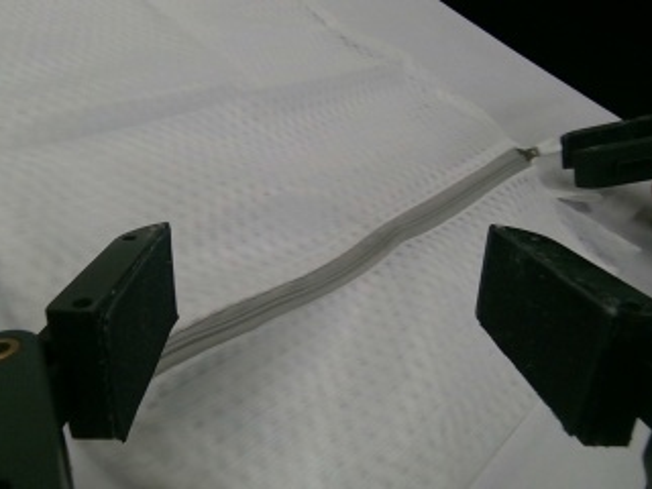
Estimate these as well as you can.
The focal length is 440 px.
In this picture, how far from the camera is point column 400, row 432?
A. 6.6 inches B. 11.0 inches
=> A
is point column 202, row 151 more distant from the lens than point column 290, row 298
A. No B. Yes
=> B
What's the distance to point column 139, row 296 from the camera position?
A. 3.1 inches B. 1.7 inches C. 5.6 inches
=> A
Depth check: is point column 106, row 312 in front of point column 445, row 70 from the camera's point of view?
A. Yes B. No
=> A
